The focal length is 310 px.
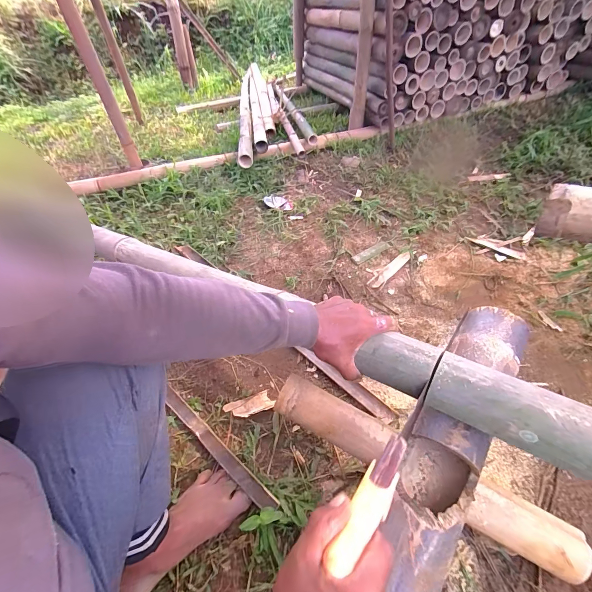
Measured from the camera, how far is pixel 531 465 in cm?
57.5

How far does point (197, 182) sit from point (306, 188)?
47.7 centimetres

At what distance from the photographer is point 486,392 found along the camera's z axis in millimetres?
373

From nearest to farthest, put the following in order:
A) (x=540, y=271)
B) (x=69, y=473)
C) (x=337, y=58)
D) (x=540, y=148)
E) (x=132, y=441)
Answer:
1. (x=69, y=473)
2. (x=132, y=441)
3. (x=540, y=271)
4. (x=540, y=148)
5. (x=337, y=58)

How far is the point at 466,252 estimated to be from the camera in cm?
101.3

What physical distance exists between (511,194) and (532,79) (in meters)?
1.236

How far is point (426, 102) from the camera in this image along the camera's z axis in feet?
5.306

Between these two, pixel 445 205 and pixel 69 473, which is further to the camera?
pixel 445 205

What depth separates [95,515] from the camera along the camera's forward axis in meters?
0.330

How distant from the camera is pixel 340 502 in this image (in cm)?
27.4

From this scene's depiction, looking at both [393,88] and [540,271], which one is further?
[393,88]

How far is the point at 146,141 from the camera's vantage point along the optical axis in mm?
1878

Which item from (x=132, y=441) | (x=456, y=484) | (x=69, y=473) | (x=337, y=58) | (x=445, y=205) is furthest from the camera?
(x=337, y=58)

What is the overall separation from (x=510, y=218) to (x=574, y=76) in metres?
1.674

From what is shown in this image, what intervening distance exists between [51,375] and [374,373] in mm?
388

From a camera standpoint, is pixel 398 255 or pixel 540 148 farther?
pixel 540 148

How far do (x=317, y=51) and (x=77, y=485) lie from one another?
2.857 meters

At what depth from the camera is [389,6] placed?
1.396 m

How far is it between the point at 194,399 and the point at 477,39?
205.7 centimetres

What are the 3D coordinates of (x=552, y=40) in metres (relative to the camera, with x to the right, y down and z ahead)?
(1.376, -1.373, 1.686)

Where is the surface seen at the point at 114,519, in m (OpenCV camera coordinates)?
(-0.200, 0.246, 0.347)

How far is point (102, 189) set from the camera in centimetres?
135.1

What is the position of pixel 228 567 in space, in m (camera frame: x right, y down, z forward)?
(-0.107, 0.433, 0.500)
